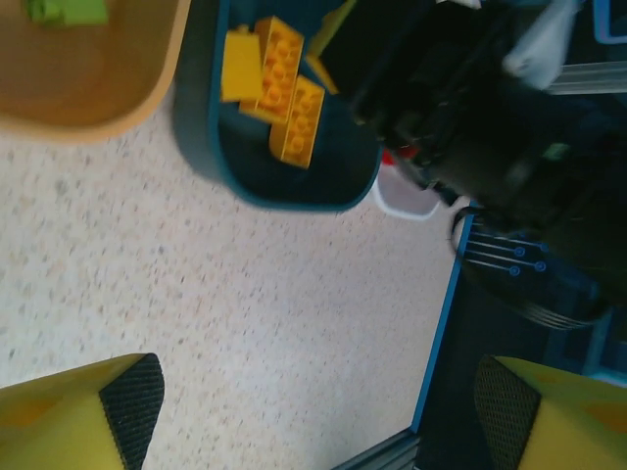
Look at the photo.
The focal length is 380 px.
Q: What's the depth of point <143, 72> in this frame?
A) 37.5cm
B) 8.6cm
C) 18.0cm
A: C)
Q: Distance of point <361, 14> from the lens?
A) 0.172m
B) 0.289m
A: A)
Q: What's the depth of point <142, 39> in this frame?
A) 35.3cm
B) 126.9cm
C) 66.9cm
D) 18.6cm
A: D)
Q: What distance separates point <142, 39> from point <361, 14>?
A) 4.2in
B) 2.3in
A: A)
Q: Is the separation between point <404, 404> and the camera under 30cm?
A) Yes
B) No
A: B)
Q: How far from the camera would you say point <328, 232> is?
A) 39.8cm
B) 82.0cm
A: A)
